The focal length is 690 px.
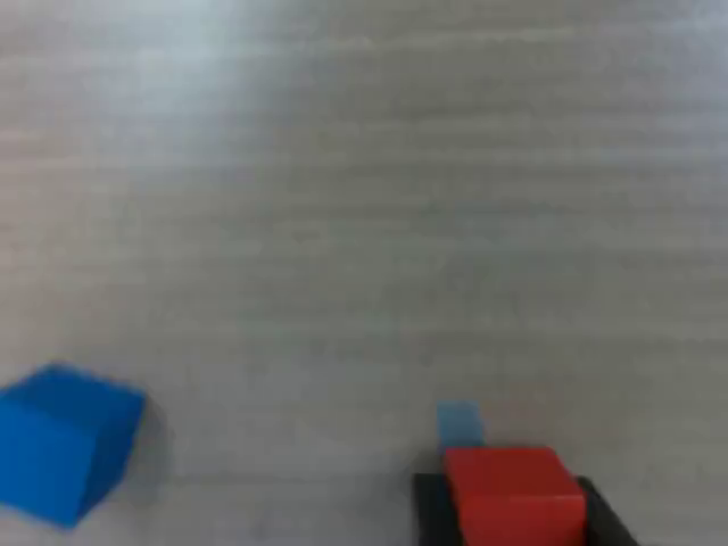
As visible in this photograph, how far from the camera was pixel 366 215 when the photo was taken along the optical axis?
6.39 inches

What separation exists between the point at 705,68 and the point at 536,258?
5.4 cm

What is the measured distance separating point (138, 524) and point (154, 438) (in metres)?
0.024

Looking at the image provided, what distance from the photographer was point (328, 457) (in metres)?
0.173

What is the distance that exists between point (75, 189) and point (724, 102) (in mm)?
148

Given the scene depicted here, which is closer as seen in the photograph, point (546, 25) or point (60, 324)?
point (546, 25)

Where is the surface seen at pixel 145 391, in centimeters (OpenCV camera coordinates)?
(-5.4, 2.9, 17.4)

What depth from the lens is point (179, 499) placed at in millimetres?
178

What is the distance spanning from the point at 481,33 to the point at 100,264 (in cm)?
10.4

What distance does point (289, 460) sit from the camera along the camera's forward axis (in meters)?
0.174

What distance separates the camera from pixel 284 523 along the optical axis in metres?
0.177

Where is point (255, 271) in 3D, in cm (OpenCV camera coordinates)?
(-2.6, -0.1, 16.7)

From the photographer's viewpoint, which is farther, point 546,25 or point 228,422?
point 228,422

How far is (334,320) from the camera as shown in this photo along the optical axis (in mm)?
167

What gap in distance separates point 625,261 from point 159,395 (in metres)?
0.116

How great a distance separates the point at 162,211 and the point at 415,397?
0.076 metres

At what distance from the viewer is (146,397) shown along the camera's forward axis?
174 mm

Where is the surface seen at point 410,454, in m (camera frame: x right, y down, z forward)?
(0.012, 0.044, 0.172)

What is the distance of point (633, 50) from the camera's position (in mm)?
152

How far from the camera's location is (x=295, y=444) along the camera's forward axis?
0.569 feet
